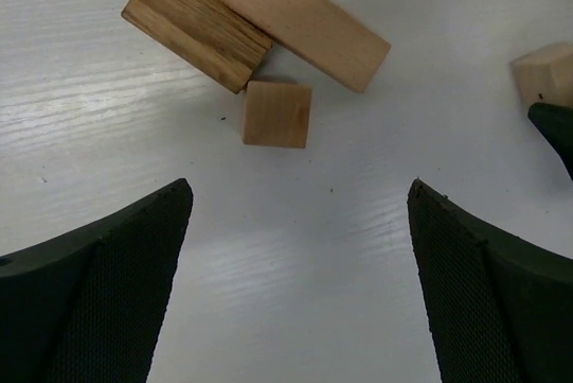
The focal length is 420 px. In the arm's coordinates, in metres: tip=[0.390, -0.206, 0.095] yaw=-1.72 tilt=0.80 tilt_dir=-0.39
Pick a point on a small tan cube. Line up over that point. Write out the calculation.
Small tan cube: at (278, 114)
Going straight down, the gripper lands at: (268, 154)
Gap right in the image ~ 0.002 m
Gap up in the image ~ 0.023 m
Image right, in the arm's axes = (cos(yaw), sin(yaw)) = (cos(-1.72), sin(-1.72)) = (-0.149, -0.989)
Image up, in the arm's axes = (-sin(yaw), cos(yaw)) = (0.989, -0.149)
Move = gap right * image right + gap up * image up = 0.002 * (-0.149, -0.989) + 0.023 * (0.989, -0.149) = (0.022, -0.005) m
New position = tip + move = (0.390, -0.206) + (0.022, -0.005) = (0.412, -0.211) m
Length of the move = sqrt(0.022**2 + (-0.005)**2) = 0.023 m
Lined up before moving (within 0.02 m)? 0.023 >= 0.02, so no
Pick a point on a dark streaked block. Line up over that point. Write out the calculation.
Dark streaked block: at (197, 27)
Going straight down, the gripper lands at: (268, 154)
Gap right in the image ~ -0.035 m
Gap up in the image ~ 0.062 m
Image right, in the arm's axes = (cos(yaw), sin(yaw)) = (cos(-1.72), sin(-1.72)) = (-0.149, -0.989)
Image up, in the arm's axes = (-sin(yaw), cos(yaw)) = (0.989, -0.149)
Move = gap right * image right + gap up * image up = -0.035 * (-0.149, -0.989) + 0.062 * (0.989, -0.149) = (0.067, 0.025) m
New position = tip + move = (0.390, -0.206) + (0.067, 0.025) = (0.457, -0.181) m
Length of the move = sqrt(0.067**2 + 0.025**2) = 0.072 m
Lined up before moving (within 0.02 m)? 0.072 >= 0.02, so no
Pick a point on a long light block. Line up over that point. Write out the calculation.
Long light block: at (301, 17)
Going straight down, the gripper lands at: (268, 154)
Gap right in the image ~ 0.015 m
Gap up in the image ~ 0.070 m
Image right, in the arm's axes = (cos(yaw), sin(yaw)) = (cos(-1.72), sin(-1.72)) = (-0.149, -0.989)
Image up, in the arm's axes = (-sin(yaw), cos(yaw)) = (0.989, -0.149)
Move = gap right * image right + gap up * image up = 0.015 * (-0.149, -0.989) + 0.070 * (0.989, -0.149) = (0.067, -0.025) m
New position = tip + move = (0.390, -0.206) + (0.067, -0.025) = (0.457, -0.231) m
Length of the move = sqrt(0.067**2 + (-0.025)**2) = 0.072 m
Lined up before moving (within 0.02 m)? 0.072 >= 0.02, so no
